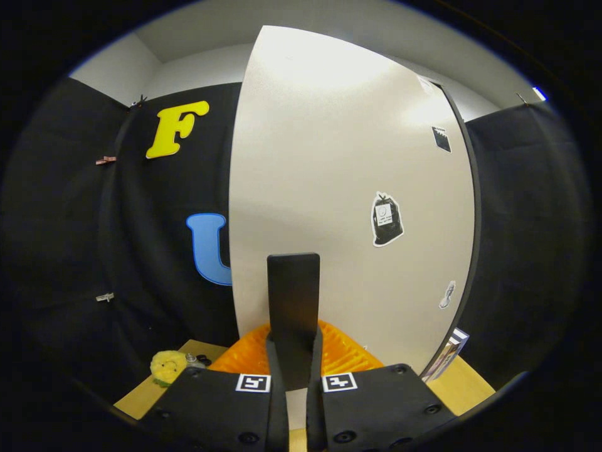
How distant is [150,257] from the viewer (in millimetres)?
631

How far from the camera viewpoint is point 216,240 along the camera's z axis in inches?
25.20

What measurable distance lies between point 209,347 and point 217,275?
356 mm

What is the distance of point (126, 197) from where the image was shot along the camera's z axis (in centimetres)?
61.0

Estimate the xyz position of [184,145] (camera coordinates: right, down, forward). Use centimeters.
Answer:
(-44.7, -35.9, 64.5)

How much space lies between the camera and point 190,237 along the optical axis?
64.8cm

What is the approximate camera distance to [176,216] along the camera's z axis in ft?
2.114

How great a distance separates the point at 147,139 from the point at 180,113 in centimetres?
19.0

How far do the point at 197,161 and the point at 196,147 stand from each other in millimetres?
70

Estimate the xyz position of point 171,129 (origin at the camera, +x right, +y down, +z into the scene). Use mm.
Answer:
(-532, -466, 637)

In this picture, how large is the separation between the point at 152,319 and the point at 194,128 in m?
0.940

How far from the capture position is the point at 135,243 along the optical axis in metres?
0.620

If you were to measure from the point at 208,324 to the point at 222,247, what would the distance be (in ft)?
1.215

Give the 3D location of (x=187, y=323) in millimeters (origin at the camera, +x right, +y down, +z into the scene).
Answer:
(-461, 447, 648)

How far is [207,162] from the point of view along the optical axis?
2.142 feet

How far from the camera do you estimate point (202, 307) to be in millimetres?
649

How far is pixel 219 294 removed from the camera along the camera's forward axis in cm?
65.0

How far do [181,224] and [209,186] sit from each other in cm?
18.5
